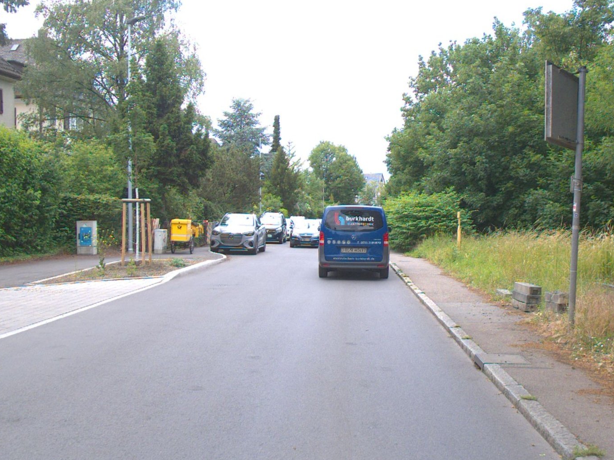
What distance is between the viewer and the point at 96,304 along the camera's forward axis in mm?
13189

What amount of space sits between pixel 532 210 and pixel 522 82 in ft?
18.8

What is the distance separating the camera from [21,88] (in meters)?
37.1

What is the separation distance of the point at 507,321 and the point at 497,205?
2409 centimetres

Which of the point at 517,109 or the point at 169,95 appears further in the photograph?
the point at 517,109

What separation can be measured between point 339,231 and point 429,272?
12.0 feet

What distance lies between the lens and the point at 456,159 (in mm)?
34656

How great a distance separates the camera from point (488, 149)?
3407 centimetres

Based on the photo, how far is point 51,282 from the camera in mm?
16698

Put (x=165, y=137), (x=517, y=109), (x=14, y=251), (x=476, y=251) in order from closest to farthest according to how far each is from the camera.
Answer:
(x=476, y=251)
(x=14, y=251)
(x=165, y=137)
(x=517, y=109)

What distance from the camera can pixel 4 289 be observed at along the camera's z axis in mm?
14911

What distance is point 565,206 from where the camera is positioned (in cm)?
2839

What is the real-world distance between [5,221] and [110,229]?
28.1ft

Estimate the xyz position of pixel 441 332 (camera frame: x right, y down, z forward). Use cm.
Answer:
(187, 136, 998)

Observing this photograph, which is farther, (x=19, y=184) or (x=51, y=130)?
(x=51, y=130)

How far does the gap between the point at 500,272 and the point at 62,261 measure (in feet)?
45.5

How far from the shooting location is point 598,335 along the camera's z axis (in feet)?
27.0

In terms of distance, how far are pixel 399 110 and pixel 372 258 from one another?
50720 mm

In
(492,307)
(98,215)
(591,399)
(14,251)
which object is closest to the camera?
(591,399)

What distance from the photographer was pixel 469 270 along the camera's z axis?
1790cm

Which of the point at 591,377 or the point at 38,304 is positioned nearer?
the point at 591,377

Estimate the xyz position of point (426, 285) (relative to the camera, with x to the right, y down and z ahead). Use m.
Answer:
(2.75, 1.21, 16.54)

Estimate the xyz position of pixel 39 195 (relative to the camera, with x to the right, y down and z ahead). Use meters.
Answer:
(-8.16, -1.02, 22.68)
